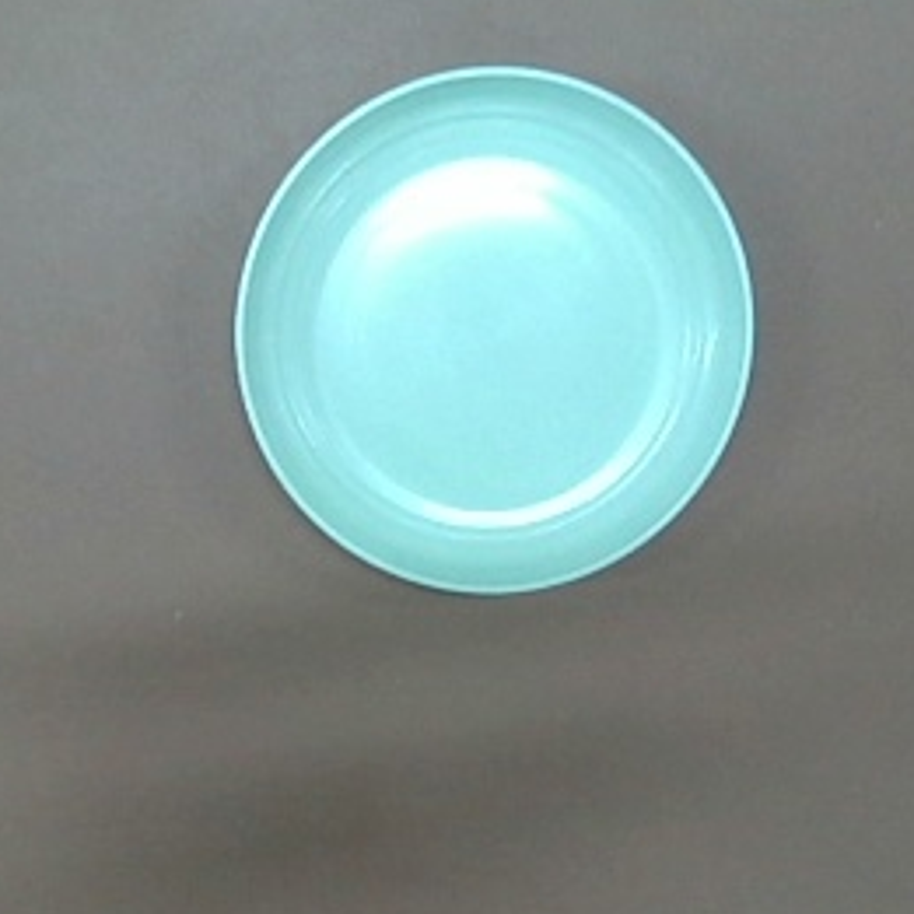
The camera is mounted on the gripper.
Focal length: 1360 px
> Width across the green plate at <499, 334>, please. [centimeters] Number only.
19.7
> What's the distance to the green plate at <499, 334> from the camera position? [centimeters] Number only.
53.4
